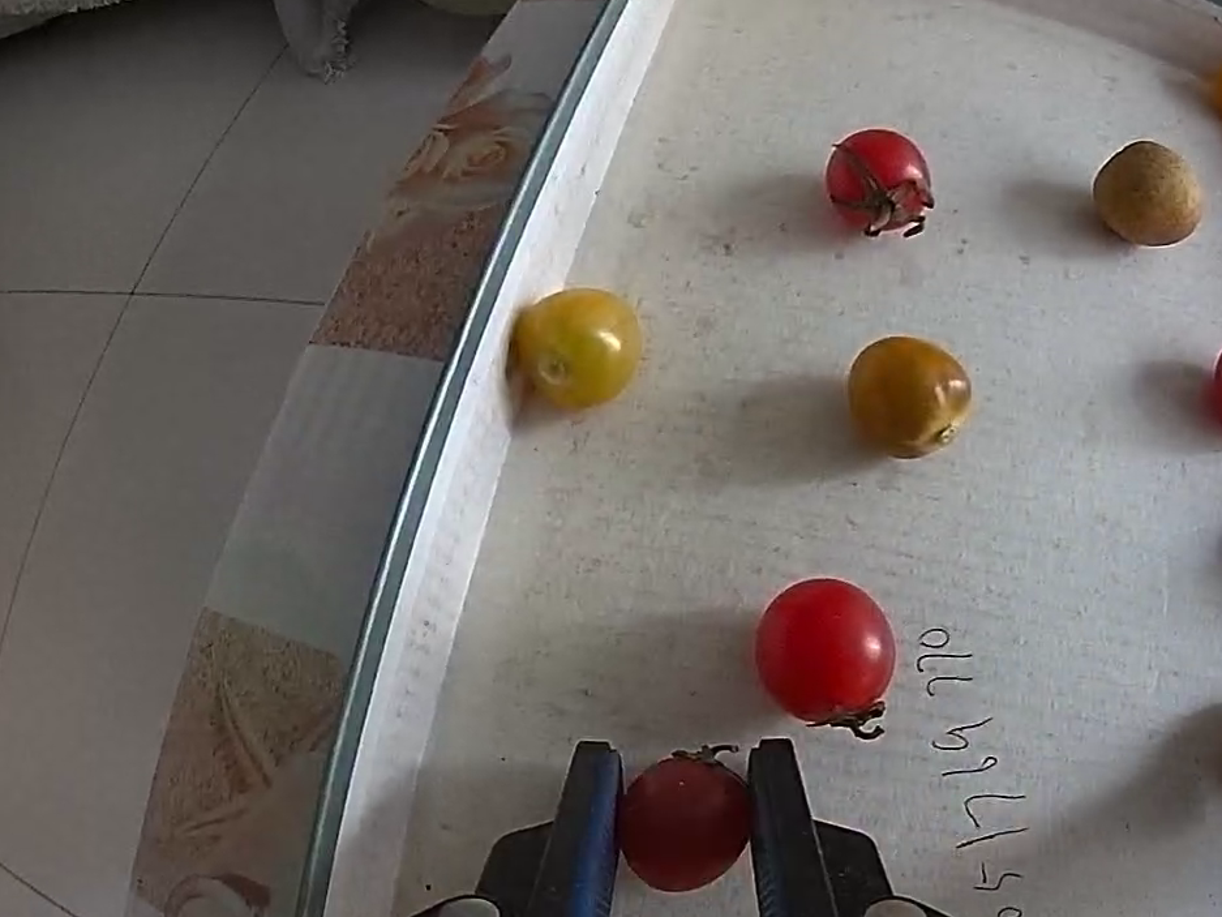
Input: After turning this image 90 degrees to the left, is the red cherry tomato at pixel [820, 647] in the top or bottom half?
Output: Top
Input: Would a gripper entering from the left border of the photo reach the white shallow tray at pixel [1081, 577] sooner than one entering from the right border?
Output: No
Input: For the white shallow tray at pixel [1081, 577] to come late in a sideways sweep across the picture, which side should the sweep start on, right or left?
Output: Left
